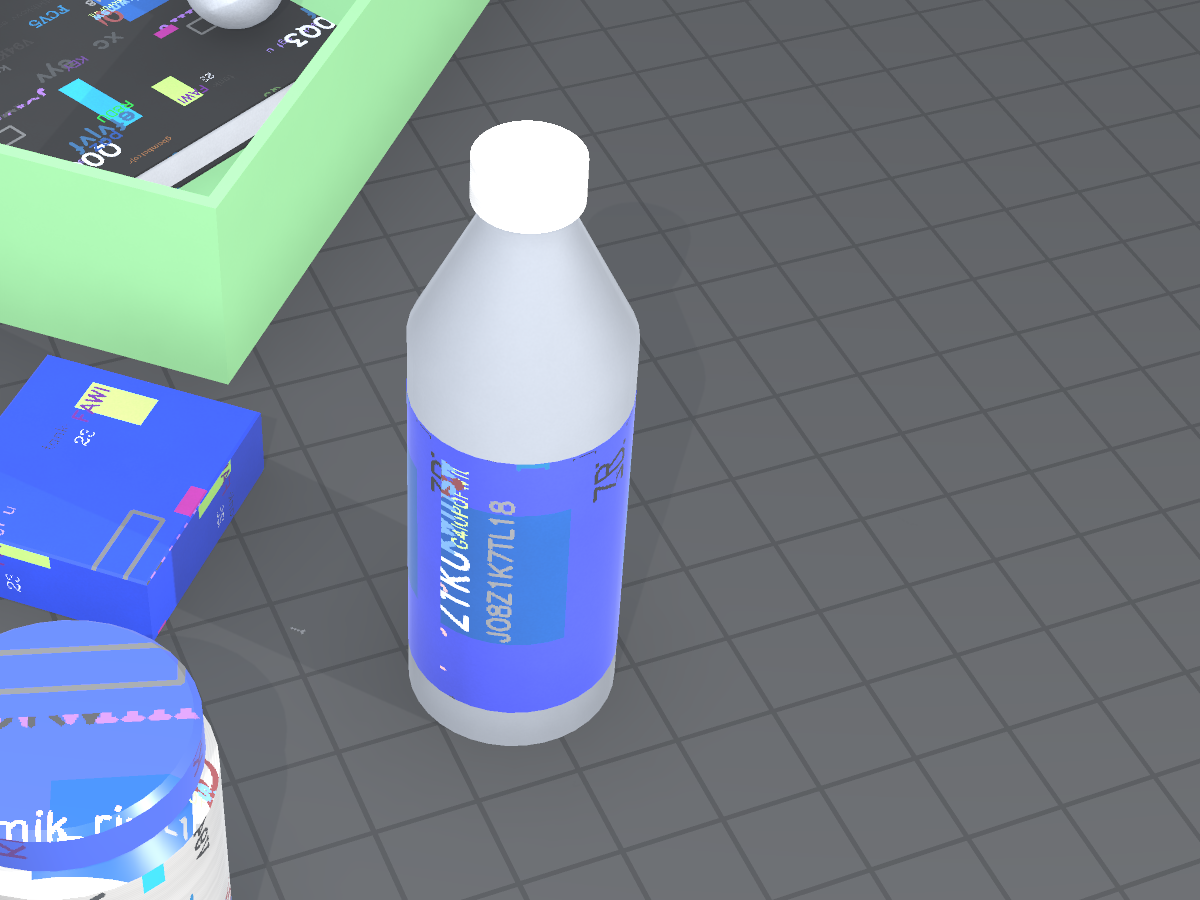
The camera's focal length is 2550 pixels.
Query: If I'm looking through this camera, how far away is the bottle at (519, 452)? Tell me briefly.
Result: Estimated at 669mm.
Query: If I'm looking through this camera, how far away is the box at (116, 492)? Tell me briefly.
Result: Estimated at 783mm.
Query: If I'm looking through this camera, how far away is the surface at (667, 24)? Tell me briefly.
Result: Estimated at 1028mm.
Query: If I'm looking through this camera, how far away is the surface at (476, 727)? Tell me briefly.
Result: Estimated at 748mm.
